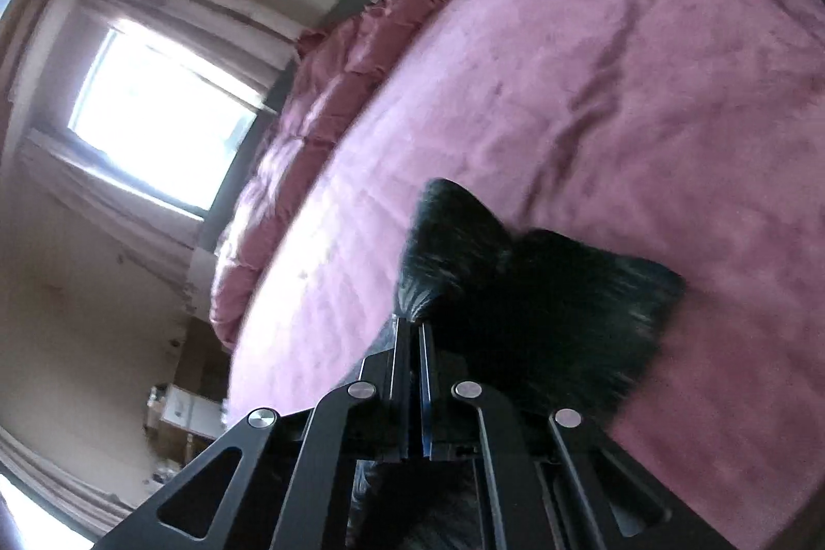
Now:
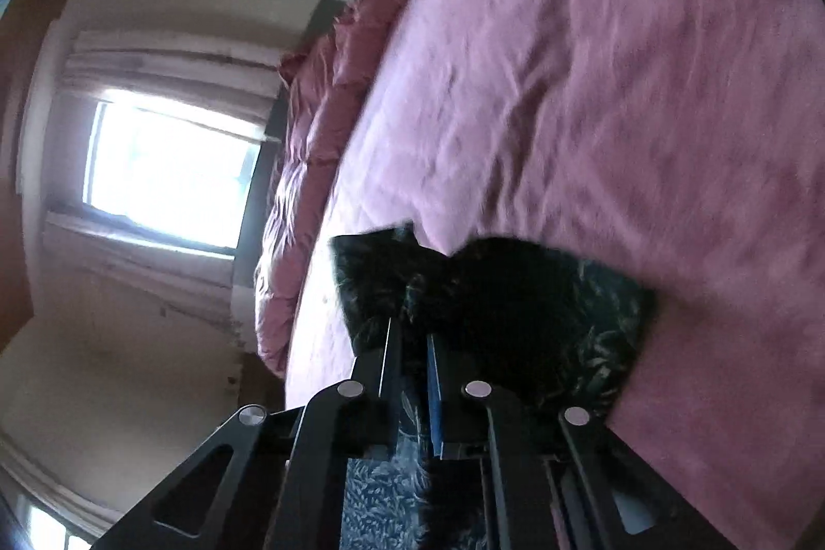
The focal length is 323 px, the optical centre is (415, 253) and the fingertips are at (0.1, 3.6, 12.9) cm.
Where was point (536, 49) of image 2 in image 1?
[591, 87]
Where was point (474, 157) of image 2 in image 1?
[516, 164]
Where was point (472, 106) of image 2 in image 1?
[518, 119]
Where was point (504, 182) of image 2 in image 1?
[546, 191]
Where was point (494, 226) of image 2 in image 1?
[531, 224]
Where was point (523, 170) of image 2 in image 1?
[565, 184]
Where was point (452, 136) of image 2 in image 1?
[493, 142]
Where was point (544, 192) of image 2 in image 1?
[584, 204]
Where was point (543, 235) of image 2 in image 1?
[582, 236]
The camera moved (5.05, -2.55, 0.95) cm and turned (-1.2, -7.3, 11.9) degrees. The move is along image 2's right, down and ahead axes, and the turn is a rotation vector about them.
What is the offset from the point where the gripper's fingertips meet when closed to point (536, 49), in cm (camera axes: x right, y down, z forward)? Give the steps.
Same point in image 1: (591, 87)
Lens distortion: too large to triangulate
Depth ≈ 16.7 cm
Right of the camera ≈ 7.8 cm
Down from the camera ≈ -13.2 cm
From the fingertips = (right, down, depth) − fingertips = (7.8, -13.2, 16.7) − (0.1, 3.6, 12.9) = (7.7, -16.8, 3.8) cm
Would the fingertips close on that exact spot? no
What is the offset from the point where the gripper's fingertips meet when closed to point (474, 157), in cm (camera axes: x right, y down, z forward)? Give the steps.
Same point in image 1: (516, 164)
Lens distortion: small
With the camera's turn undone = (516, 164) rotated by (1.2, 7.3, -11.9) degrees = (541, 128)
Disparity in x = 541 − 474 = 67 px
Pixels from centre = 541 − 415 = 126 px
Depth = (focal length × move right − pixels from centre × move ahead) / disparity = (323 × 5.05 − 126 × 0.95) / 67 = (1631.15 − 119.7) / 67 = 1511.45 / 67 = 22.6 cm
Right of the camera ≈ 4.3 cm
Down from the camera ≈ -7.0 cm
From the fingertips = (right, down, depth) − fingertips = (4.3, -7.0, 22.6) − (0.1, 3.6, 12.9) = (4.2, -10.6, 9.7) cm
Would the fingertips close on that exact spot? no
